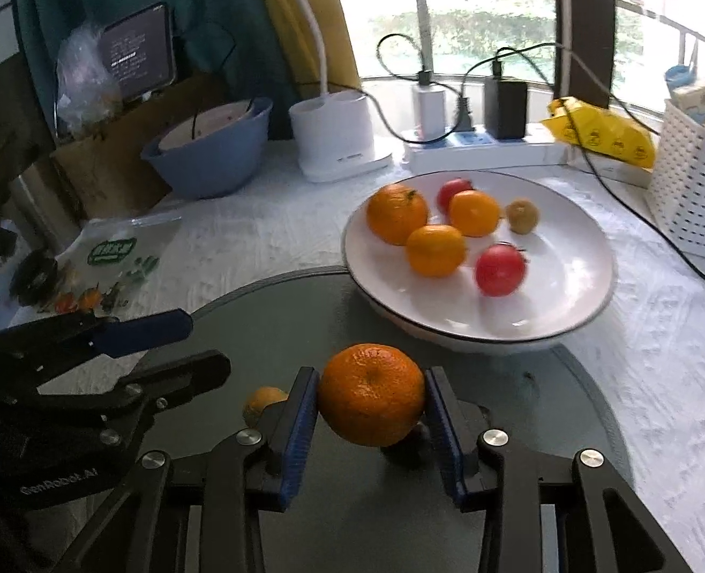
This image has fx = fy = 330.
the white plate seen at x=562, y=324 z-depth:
14 cm
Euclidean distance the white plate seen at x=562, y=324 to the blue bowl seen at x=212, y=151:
33 cm
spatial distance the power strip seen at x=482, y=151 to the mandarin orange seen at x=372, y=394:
29 cm
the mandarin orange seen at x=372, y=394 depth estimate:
10 cm
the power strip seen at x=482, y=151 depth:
30 cm
